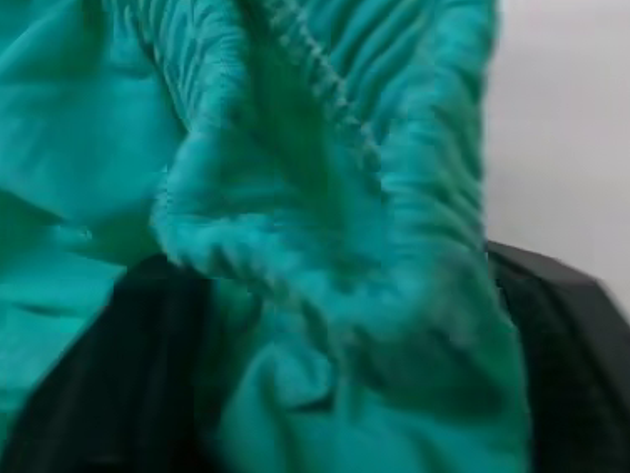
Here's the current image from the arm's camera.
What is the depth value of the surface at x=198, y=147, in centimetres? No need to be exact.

roughly 8 centimetres

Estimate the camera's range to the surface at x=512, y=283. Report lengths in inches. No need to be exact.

roughly 3 inches

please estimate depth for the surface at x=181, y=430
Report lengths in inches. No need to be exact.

roughly 3 inches

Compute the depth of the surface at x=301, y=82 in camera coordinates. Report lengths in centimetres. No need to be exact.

roughly 9 centimetres

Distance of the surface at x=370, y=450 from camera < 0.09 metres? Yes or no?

yes

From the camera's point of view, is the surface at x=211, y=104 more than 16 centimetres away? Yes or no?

no

